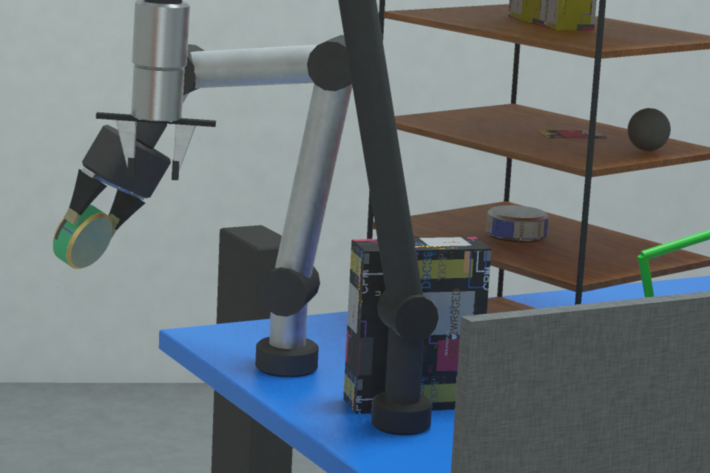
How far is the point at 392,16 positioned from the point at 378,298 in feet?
1.53

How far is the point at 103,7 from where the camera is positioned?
5.09m

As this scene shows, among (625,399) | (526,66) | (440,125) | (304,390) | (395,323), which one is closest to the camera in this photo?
(625,399)

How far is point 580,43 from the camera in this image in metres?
2.41

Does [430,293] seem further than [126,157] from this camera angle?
Yes

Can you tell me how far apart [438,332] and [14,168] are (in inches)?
117.22

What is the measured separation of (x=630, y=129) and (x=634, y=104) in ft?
9.50

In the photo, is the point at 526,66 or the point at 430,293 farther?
the point at 526,66

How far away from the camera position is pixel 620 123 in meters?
5.38

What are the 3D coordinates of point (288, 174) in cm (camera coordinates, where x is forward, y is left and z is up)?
(527.5, 18.3, 17.2)

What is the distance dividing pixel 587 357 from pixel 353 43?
1.521 feet

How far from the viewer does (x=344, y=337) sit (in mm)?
2697

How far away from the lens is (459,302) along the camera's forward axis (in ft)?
7.81

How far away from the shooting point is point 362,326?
235.0 centimetres

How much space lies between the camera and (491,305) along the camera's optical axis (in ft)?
9.40

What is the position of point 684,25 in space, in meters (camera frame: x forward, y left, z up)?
(5.336, -0.920, 0.590)

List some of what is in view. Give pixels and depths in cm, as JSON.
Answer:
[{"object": "ball", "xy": [648, 129], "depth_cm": 249.9}, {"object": "can", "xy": [517, 224], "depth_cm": 261.9}]

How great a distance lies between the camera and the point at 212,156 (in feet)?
17.16
